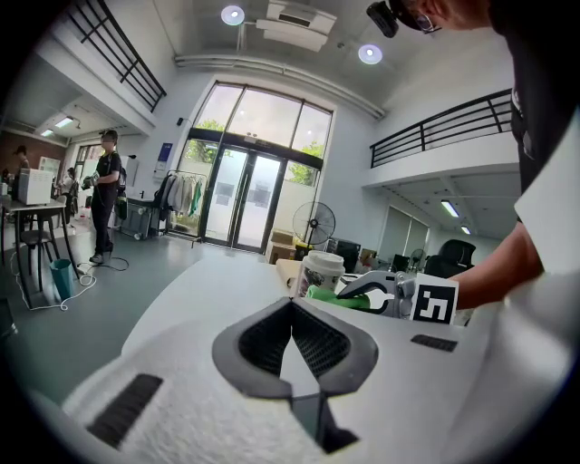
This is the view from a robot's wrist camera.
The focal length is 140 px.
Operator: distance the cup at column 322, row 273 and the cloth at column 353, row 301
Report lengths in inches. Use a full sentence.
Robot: Taking depth into account, the cup at column 322, row 273 and the cloth at column 353, row 301 are 3.3 inches apart.
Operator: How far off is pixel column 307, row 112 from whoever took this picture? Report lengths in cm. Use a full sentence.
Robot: The camera is separated from pixel column 307, row 112 by 315.4 centimeters.
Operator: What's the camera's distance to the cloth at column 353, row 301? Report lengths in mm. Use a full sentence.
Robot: Along the camera's viewing axis, the cloth at column 353, row 301 is 227 millimeters out.
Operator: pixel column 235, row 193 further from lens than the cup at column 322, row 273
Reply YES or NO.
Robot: YES
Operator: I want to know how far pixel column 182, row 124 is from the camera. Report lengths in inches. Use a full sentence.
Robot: Pixel column 182, row 124 has a depth from the camera of 88.1 inches.
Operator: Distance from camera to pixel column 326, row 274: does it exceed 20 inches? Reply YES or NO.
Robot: NO
